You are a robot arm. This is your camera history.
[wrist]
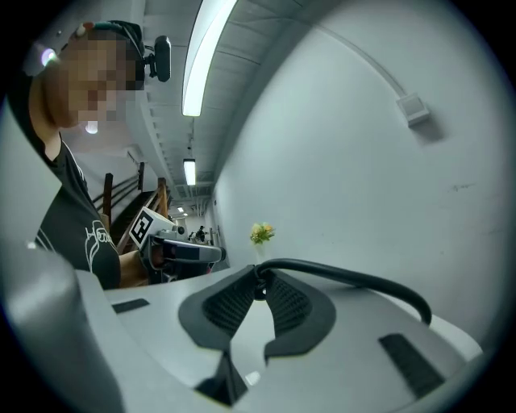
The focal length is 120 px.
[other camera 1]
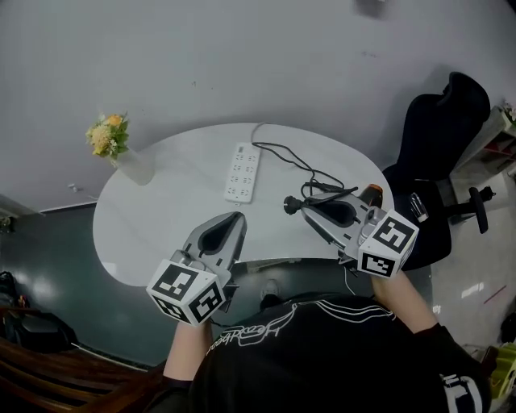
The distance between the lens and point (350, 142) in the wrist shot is 39.8 cm.
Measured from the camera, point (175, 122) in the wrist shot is 136.2 cm away.
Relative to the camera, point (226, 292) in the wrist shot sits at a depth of 6.8 cm.
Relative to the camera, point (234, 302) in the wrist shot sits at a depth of 7.5 cm.
